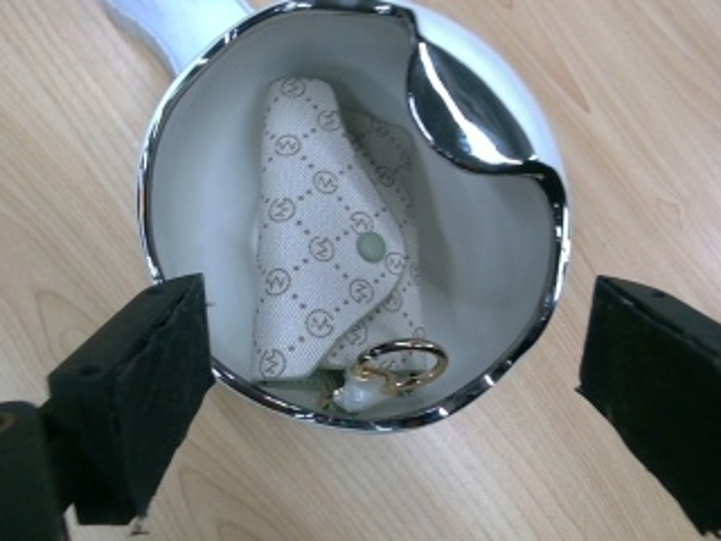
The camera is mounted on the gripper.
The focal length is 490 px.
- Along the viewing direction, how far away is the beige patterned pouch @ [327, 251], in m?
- around 0.155 meters
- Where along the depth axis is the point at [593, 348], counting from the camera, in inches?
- around 3.7 inches
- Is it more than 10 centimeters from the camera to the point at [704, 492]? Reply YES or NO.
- NO
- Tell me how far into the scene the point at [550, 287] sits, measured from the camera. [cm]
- around 13.8 centimeters
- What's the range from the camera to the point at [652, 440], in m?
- around 0.080 meters
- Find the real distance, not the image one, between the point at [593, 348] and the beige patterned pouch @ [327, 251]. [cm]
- around 8.5 centimeters
